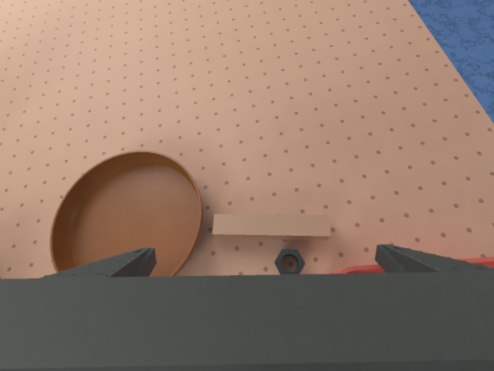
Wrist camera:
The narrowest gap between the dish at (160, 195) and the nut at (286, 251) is 4.9cm.
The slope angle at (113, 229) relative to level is 0°.
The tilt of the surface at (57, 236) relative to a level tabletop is 85°.
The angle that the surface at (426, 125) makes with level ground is 0°.
